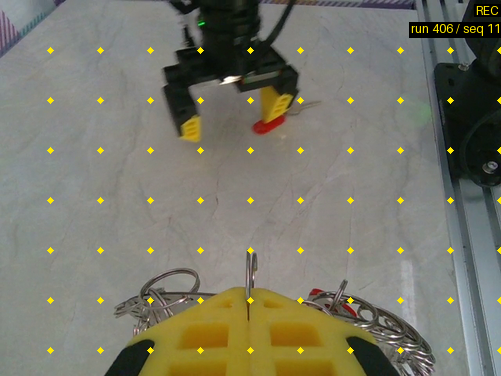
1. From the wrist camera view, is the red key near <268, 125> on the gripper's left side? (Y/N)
N.
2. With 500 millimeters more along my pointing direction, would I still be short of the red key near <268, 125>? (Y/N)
N.
